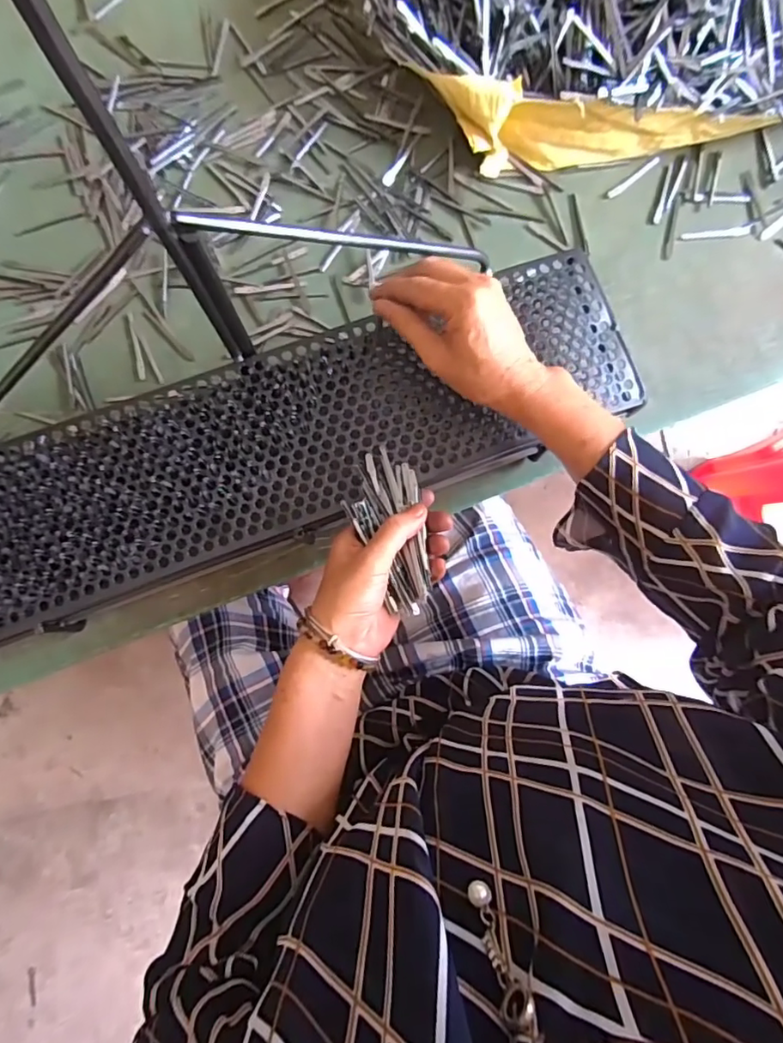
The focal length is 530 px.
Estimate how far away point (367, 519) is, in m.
0.377
